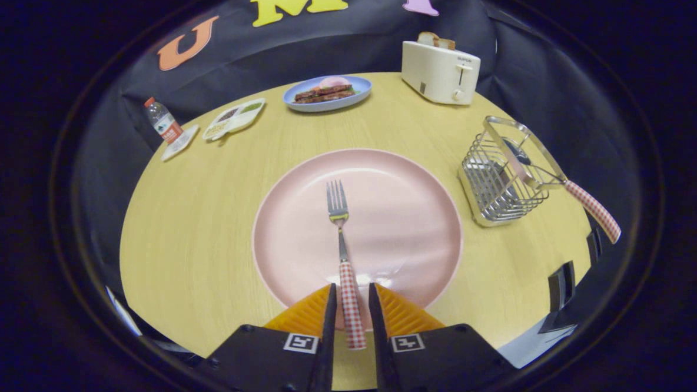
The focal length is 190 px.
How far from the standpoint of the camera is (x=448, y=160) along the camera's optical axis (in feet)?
0.791

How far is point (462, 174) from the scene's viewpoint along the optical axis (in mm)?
205

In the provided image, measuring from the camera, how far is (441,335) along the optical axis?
0.176 ft

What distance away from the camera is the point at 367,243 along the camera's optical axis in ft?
0.569

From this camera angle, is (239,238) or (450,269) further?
(239,238)

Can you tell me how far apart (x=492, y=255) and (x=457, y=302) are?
74 mm

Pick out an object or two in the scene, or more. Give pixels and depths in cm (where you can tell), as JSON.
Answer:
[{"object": "wire cutlery holder", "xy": [497, 191]}, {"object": "white sauce dish", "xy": [235, 119], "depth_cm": 33.6}, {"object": "pink plate", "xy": [407, 224], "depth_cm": 18.1}, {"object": "cream toaster", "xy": [441, 71]}, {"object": "blue plate", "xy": [359, 85], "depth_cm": 38.7}, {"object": "fork", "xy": [337, 209], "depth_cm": 19.6}]

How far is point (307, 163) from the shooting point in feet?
0.690

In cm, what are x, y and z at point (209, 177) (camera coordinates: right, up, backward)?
(-24.0, 4.0, -25.9)

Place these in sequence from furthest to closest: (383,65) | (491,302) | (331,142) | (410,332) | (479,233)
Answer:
(383,65), (331,142), (479,233), (491,302), (410,332)

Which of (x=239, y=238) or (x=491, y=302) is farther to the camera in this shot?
(x=239, y=238)

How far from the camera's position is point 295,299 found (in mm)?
134

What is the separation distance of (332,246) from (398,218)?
0.072 metres

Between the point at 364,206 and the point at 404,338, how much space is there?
0.152 metres

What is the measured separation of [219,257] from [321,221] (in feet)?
0.454

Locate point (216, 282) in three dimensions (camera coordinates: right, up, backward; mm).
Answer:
(-155, -110, -156)

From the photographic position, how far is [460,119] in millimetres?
312

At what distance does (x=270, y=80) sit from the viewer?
533mm
